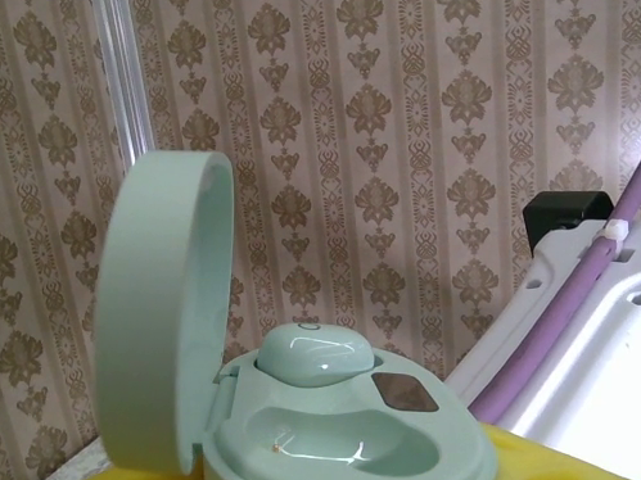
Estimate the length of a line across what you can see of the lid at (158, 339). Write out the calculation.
Real size ~ 3.8 cm
Edge pixels: (147, 470), (176, 151)
Size in the image = sqrt((176 - 147)**2 + (470 - 151)**2) = 320 px
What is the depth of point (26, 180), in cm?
65.8
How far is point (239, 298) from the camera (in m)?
0.881
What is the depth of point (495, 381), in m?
0.138
